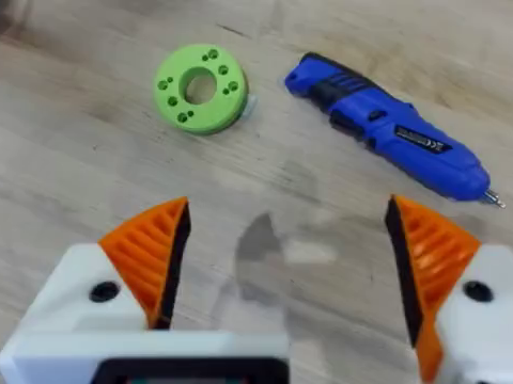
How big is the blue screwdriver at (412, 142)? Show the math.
Actual size ≈ 22.8 cm
Edge pixels: (296, 66), (498, 198)
Size in the image = √((498 − 296)² + (198 − 66)²) = 241 px
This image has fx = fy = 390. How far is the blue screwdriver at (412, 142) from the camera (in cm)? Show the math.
Distance from the camera = focal length × actual size ÷ size in the image = 390 × 22.8 ÷ 241 = 36.9 cm
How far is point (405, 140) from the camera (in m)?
0.340
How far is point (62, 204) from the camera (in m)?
0.394
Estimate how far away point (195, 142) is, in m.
0.393
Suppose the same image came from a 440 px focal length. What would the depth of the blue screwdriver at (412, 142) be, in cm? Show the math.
Distance from the camera = focal length × actual size ÷ size in the image = 440 × 22.8 ÷ 241 = 41.6 cm
